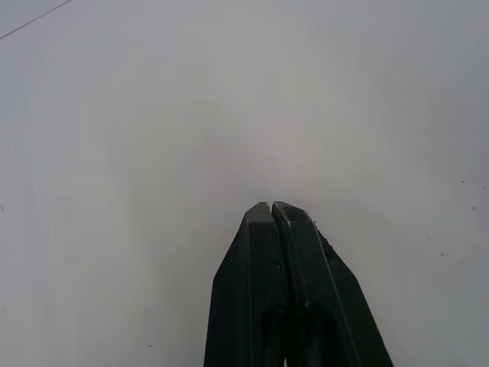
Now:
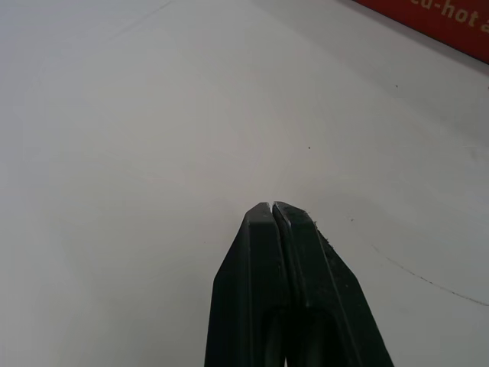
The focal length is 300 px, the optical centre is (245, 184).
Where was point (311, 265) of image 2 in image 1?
on the gripper
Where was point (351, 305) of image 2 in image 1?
on the gripper
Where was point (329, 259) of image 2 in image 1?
on the gripper
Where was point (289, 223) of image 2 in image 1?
on the gripper
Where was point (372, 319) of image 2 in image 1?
on the gripper
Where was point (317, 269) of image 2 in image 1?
on the gripper
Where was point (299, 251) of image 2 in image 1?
on the gripper
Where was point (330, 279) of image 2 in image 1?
on the gripper
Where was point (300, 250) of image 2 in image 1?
on the gripper
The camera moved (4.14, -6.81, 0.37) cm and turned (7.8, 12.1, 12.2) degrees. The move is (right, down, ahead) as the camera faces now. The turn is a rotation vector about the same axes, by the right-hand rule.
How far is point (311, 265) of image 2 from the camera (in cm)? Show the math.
Same point in image 1: it moves with the camera, so can't triangulate
Depth: about 6.4 cm
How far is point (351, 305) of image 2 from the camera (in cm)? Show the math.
Same point in image 1: it moves with the camera, so can't triangulate
Depth: about 5.9 cm
